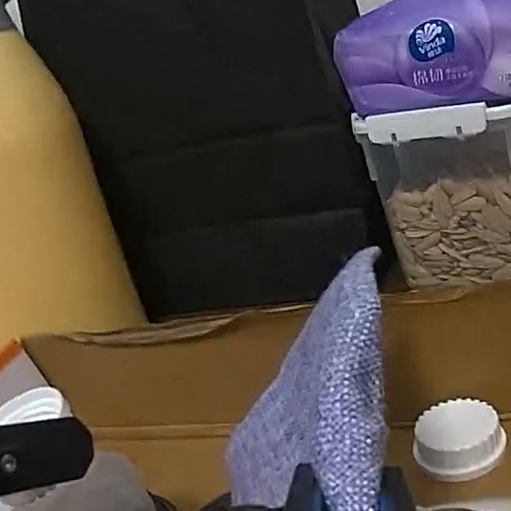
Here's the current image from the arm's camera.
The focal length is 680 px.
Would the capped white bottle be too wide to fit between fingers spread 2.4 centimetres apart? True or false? True
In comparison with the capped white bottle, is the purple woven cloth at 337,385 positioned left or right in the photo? Left
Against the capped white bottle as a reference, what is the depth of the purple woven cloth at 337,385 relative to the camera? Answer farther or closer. Closer
